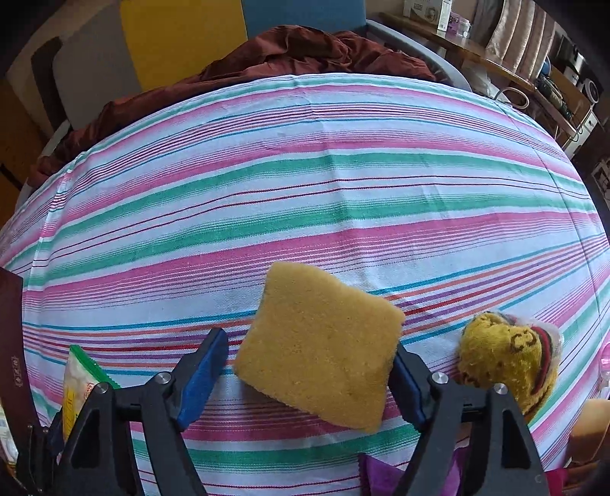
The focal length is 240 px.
farther item, the striped cloth at [305, 182] vs the surface at [459, 285]:
striped cloth at [305, 182]
the surface at [425, 367] range from camera (millimeters):
79
range to the sponge at [317, 347] (millimeters):
86
the surface at [170, 205] observed depth (millimeters):
150
Euclidean distance the surface at [480, 363] to the striped cloth at [305, 182] (millimeters):
147
depth to the surface at [480, 363] (millimeters):
76
shallower of the surface at [312, 349] and the surface at [140, 277]:
surface at [312, 349]
real distance the surface at [140, 277] to the sponge at [317, 347] (millimeters):
124
